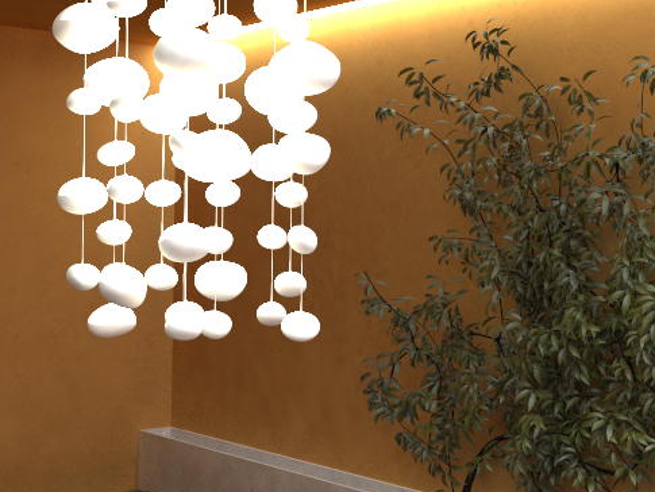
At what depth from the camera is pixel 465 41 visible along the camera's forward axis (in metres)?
6.01

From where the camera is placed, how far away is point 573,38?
546cm

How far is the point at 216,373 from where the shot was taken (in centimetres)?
779

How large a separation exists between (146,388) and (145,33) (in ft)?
7.77

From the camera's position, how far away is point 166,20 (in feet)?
9.07

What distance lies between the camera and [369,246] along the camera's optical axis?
6.59m

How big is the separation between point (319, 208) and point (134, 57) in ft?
6.39

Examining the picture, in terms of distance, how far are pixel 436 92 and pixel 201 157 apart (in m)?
3.27

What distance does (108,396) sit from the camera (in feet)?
26.0

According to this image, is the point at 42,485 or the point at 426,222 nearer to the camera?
the point at 426,222

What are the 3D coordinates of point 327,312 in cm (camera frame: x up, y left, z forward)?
(-38, 0, 688)

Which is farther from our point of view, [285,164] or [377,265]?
[377,265]

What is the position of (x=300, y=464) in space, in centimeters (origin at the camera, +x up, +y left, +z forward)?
(-128, 16, 704)

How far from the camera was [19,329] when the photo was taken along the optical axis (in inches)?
297

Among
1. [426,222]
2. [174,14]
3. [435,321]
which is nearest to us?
[174,14]

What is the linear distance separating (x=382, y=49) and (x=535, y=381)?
2.11 meters

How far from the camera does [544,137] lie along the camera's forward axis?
5.59m

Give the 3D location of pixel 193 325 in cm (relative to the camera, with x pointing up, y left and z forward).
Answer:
(-16, 28, 248)

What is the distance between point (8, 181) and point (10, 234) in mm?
329

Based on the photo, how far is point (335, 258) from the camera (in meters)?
6.82

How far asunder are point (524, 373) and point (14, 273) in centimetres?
378

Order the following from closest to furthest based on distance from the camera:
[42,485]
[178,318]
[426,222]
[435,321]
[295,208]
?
1. [178,318]
2. [435,321]
3. [426,222]
4. [295,208]
5. [42,485]
